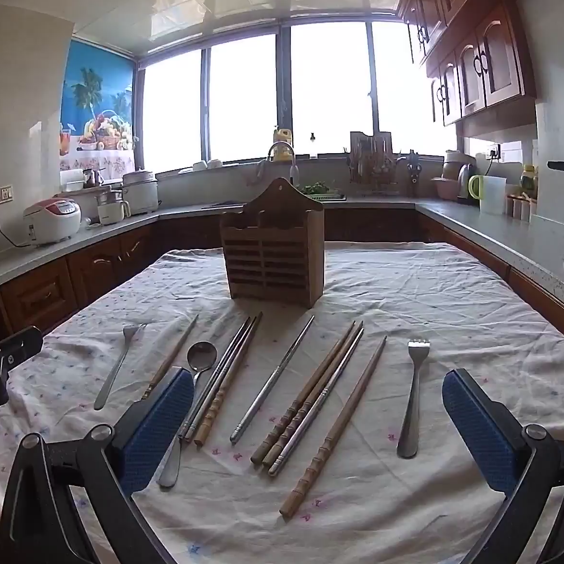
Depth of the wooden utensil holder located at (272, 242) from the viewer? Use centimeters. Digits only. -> 41.6
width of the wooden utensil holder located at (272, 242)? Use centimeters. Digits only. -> 15.7
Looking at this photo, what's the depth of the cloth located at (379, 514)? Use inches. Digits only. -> 5.4
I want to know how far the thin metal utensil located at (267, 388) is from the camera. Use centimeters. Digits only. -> 26.2
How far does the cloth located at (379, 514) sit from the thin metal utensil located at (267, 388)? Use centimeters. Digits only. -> 15.7
